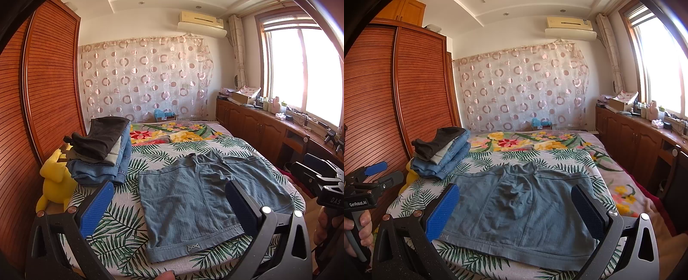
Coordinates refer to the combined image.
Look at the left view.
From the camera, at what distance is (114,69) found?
67.91 inches

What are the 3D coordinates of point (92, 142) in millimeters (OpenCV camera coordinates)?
(-191, -5, 294)

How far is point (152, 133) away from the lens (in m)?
1.279

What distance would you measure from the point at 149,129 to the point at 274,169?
1205mm

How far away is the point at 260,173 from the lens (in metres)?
0.338

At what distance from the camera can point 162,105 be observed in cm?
213.6

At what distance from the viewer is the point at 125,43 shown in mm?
1549

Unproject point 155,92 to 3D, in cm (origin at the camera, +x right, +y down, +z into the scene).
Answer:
(-20.9, -84.2, 202.7)

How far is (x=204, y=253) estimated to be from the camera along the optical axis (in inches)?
6.88

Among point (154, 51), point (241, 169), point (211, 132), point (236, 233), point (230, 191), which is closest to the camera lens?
point (230, 191)

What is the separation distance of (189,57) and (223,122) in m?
1.227

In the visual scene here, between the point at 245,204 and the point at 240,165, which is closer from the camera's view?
the point at 245,204

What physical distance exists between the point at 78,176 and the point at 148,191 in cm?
18.2

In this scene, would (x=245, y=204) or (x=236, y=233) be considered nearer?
(x=245, y=204)

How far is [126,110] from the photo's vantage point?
206.3cm

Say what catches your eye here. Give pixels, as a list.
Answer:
- yellow plush toy (56,179)

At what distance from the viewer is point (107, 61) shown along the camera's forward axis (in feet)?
5.349

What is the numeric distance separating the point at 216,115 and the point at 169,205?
230.9 centimetres
